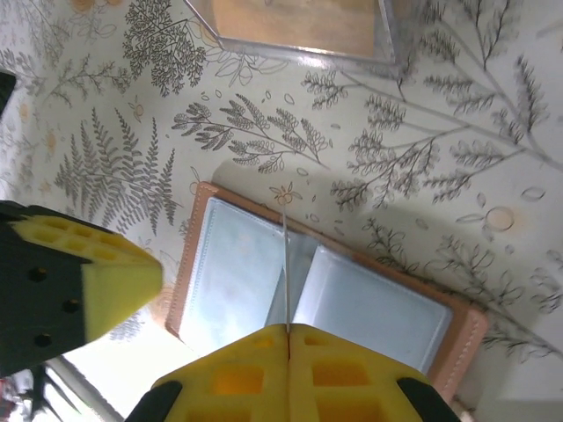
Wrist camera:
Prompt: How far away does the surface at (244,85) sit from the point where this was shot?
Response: around 0.186 metres

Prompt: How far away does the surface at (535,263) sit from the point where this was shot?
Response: around 0.124 metres

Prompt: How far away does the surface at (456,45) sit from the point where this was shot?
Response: around 0.131 metres

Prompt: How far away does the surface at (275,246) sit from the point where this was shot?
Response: around 0.170 metres

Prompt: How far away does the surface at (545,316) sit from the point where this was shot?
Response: around 0.123 metres

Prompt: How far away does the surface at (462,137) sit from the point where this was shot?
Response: around 0.133 metres

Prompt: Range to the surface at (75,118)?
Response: around 0.277 metres

